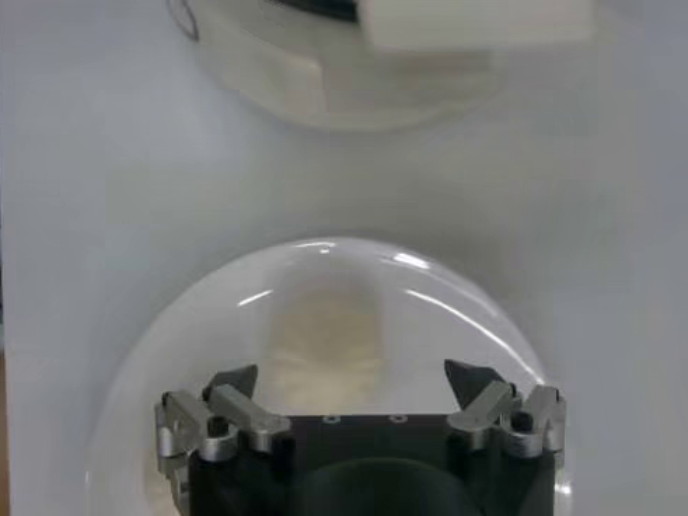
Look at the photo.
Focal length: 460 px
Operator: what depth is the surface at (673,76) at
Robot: 38.0 cm.
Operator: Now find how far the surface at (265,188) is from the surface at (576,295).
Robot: 24.5 cm.
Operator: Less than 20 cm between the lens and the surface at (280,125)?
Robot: Nope.
